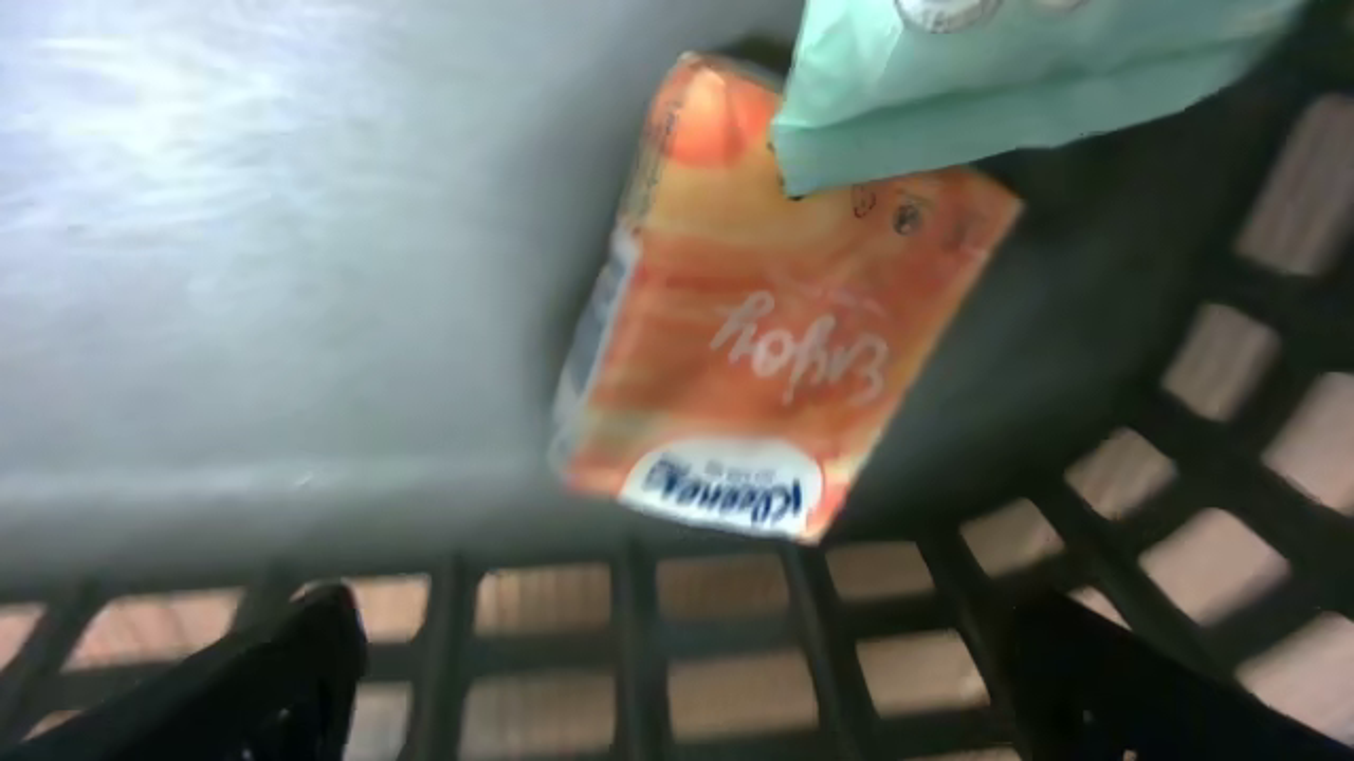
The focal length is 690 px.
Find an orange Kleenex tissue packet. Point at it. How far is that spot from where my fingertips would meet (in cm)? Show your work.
Where the fingertips would meet: pixel (675, 625), depth ≈ 9.5 cm
Orange Kleenex tissue packet: pixel (773, 362), depth ≈ 10.6 cm
Ahead = object depth - fingertip depth = 10.6 - 9.5 = 1.1 cm
Right of the fingertips ≈ 1.5 cm
Down from the fingertips ≈ -3.7 cm
Straight-line distance = √(ahead² + right² + down²) = √(1.1² + 1.5² + (-3.7)²) = 4.1 cm
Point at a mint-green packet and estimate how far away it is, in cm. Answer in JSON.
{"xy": [1016, 77], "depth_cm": 8.6}
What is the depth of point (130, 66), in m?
0.09
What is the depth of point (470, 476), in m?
0.14
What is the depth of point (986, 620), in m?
0.13
